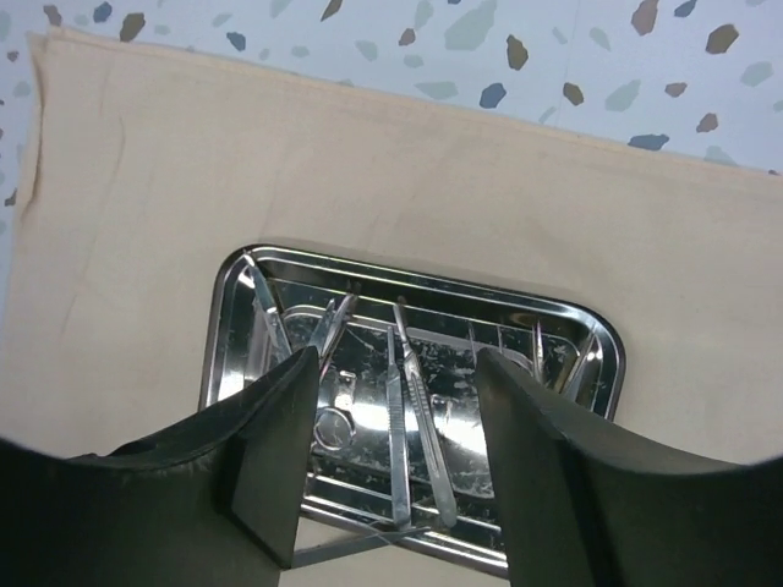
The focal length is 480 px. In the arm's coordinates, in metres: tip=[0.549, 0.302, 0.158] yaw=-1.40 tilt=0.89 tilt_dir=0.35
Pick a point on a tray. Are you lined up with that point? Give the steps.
Tray: pixel (455, 317)
Where the gripper would land if lowered vertically: (451, 330)
Gap right in the picture ≈ 0.003 m
Gap up in the picture ≈ 0.008 m
Picture right, in the arm's axes = (cos(yaw), sin(yaw)) = (cos(-1.40), sin(-1.40)) = (0.170, -0.985)
Picture up, in the arm's axes = (-sin(yaw), cos(yaw)) = (0.985, 0.170)
Move = gap right * picture right + gap up * picture up = 0.003 * (0.170, -0.985) + 0.008 * (0.985, 0.170) = (0.008, -0.002) m
New position = tip + move = (0.549, 0.302) + (0.008, -0.002) = (0.557, 0.300) m
Distance to move = sqrt(0.008^2 + (-0.002)^2) = 0.008 m
Lined up (within 0.02 m)? 0.008 < 0.02, so yes
